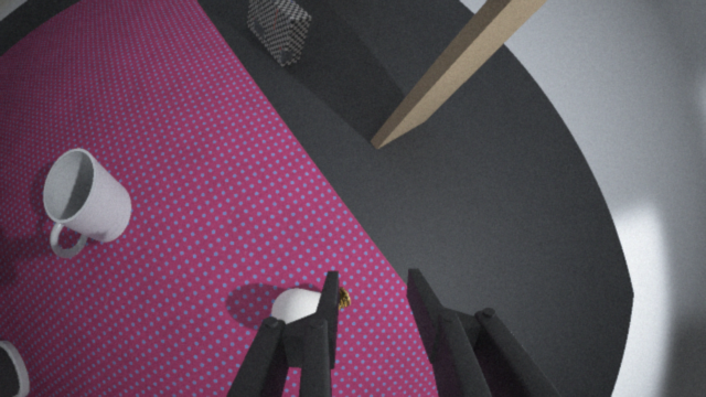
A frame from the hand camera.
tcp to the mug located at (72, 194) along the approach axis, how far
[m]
0.078 meters.
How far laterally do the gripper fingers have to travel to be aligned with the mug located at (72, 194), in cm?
34.9 centimeters left.
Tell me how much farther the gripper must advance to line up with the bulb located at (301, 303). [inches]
4.4 inches.
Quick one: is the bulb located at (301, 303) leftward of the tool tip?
Yep.
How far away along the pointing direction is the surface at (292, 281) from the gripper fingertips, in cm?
16.6 centimeters.
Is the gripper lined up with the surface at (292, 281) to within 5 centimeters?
Nope.
